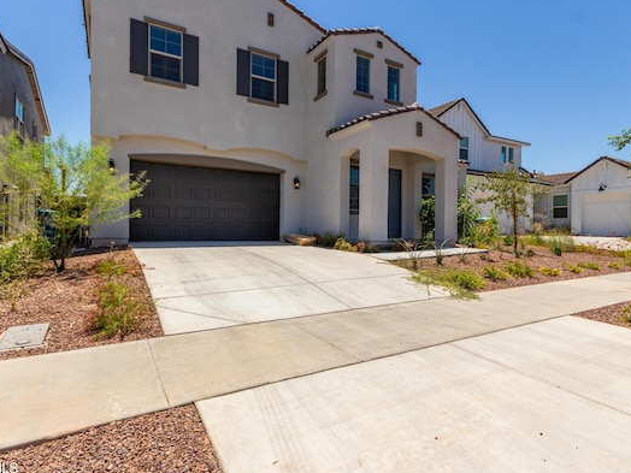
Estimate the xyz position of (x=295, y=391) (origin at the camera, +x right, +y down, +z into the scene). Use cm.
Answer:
(-16, 129, 293)

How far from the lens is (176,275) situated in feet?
22.2

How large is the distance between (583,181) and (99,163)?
2710cm

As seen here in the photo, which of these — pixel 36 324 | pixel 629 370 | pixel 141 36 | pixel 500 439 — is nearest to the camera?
pixel 500 439

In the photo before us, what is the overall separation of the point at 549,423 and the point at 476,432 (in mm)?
602

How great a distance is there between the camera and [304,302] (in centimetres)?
567

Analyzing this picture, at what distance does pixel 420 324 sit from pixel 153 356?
332 centimetres

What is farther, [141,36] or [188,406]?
[141,36]

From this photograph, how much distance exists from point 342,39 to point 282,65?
2.28 metres

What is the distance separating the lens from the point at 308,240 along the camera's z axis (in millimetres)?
11481

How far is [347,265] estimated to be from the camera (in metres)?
8.26

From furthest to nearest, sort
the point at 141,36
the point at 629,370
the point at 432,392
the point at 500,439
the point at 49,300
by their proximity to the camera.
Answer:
the point at 141,36, the point at 49,300, the point at 629,370, the point at 432,392, the point at 500,439

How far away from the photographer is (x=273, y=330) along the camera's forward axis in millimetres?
4468

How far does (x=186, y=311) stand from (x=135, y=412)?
2496 mm

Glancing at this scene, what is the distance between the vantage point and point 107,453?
2.17m

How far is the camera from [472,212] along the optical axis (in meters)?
13.3

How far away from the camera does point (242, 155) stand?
11937 mm

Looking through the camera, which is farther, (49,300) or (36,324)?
(49,300)

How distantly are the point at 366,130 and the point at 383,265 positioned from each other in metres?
4.22

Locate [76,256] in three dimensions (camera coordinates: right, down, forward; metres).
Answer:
(-5.73, 0.49, 8.48)

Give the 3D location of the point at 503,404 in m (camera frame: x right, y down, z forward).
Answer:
(1.48, 1.33, 2.76)

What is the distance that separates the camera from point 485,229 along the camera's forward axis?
40.9 feet

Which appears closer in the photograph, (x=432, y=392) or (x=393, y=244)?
(x=432, y=392)
